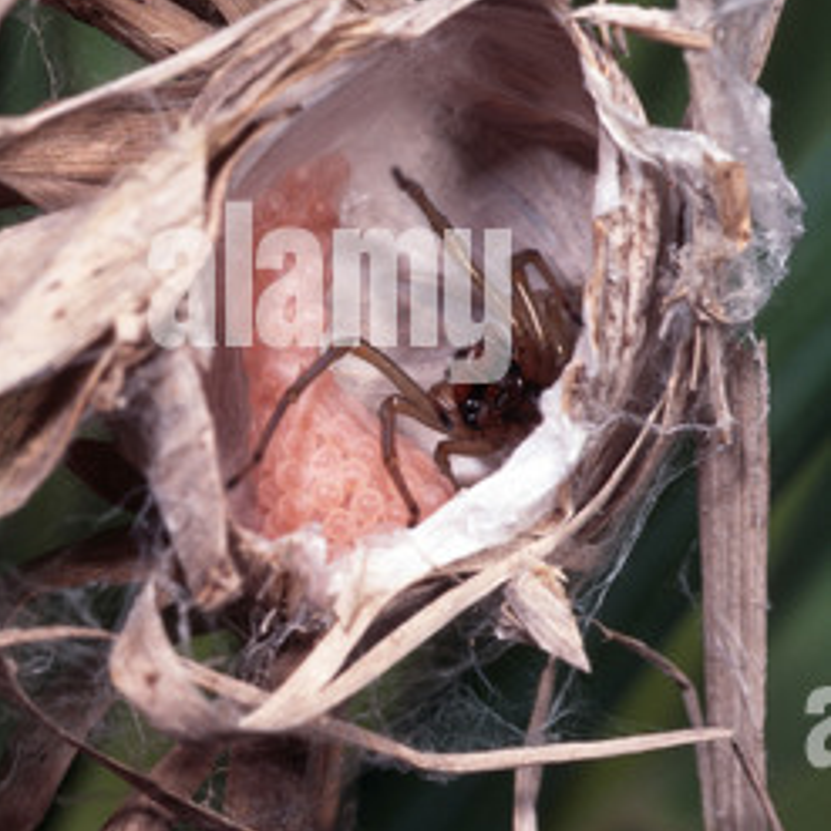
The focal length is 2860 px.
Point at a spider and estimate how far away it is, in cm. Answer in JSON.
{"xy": [449, 398], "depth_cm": 18.1}
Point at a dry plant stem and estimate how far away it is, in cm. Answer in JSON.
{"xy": [741, 684], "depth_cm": 15.8}
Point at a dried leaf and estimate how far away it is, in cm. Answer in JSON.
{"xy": [48, 291], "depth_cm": 13.5}
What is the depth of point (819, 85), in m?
0.206
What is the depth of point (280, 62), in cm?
14.2
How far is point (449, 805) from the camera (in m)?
0.207
